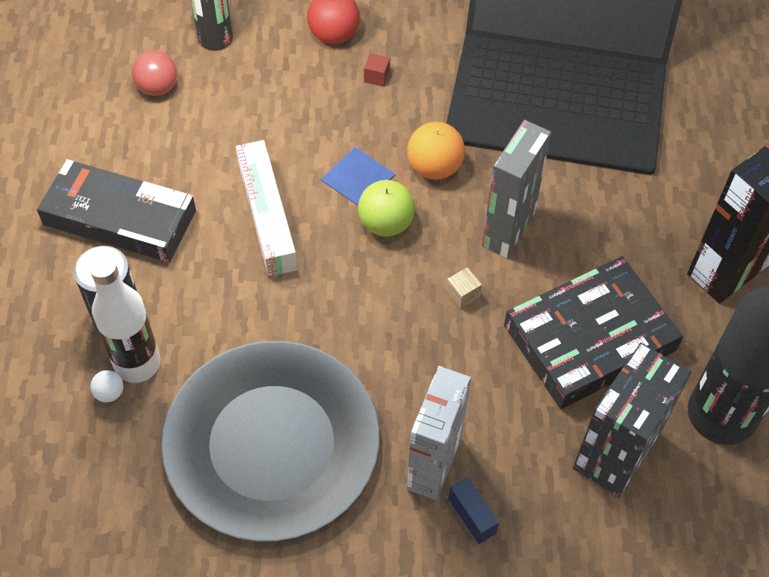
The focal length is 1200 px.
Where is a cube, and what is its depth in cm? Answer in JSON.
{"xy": [463, 288], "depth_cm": 155.9}
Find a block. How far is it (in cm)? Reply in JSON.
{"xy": [473, 510], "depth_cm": 139.5}
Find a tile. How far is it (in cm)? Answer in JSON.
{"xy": [356, 174], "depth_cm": 168.8}
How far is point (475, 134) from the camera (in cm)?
171.4
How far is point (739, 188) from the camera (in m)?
1.418
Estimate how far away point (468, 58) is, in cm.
178.8
